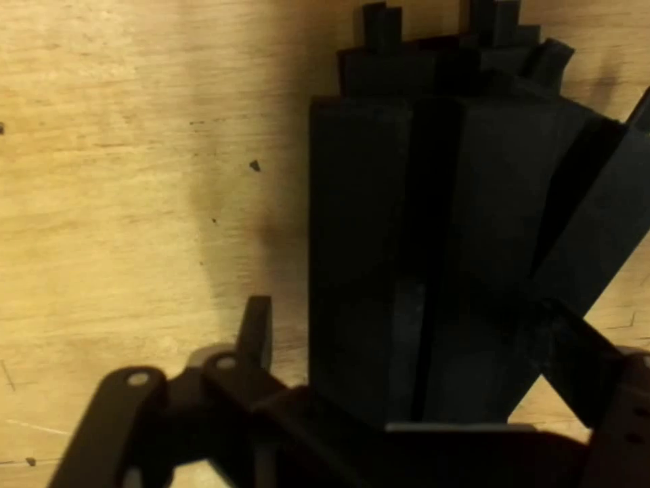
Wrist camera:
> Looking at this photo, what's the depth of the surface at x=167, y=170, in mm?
186 mm
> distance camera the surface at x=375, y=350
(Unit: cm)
14.4 cm
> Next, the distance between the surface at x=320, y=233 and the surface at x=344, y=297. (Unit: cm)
2.0 cm
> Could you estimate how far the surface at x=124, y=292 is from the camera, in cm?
20.8 cm
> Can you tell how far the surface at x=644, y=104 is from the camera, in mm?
151 mm
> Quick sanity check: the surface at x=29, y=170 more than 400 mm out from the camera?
Nope
